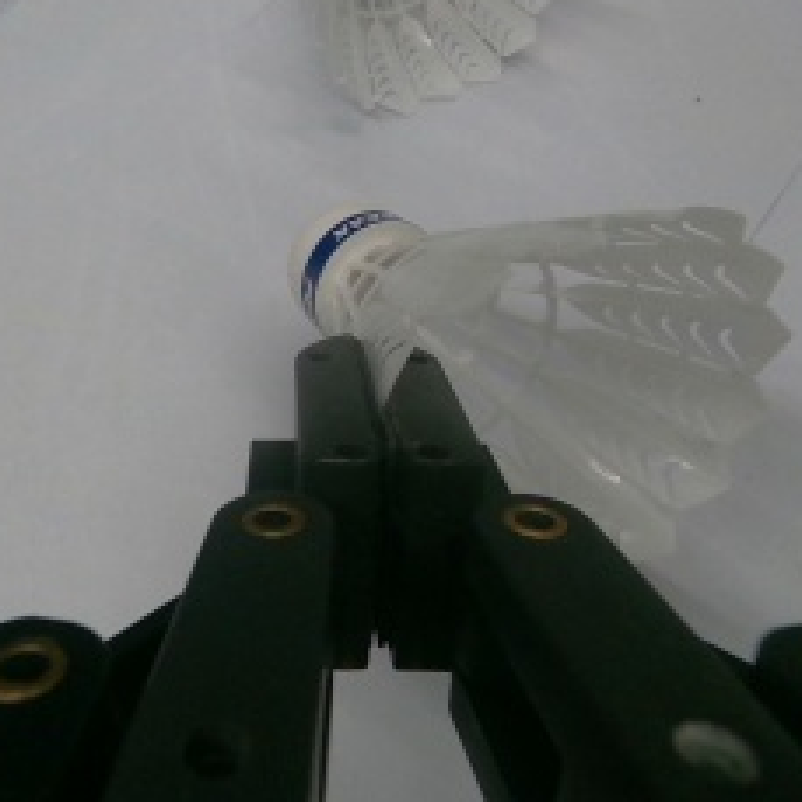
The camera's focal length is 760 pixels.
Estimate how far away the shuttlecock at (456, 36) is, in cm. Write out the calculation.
Physical size ≈ 5.8 cm
Opposite edges: (323, 36), (534, 36)
Size in the image = 534 − 323 = 211 px
Distance from the camera = focal length × physical size ÷ size in the image = 760 × 5.8 ÷ 211 = 20.9 cm
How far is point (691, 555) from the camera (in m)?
0.131
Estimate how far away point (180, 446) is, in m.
0.167
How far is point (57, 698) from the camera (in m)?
0.055
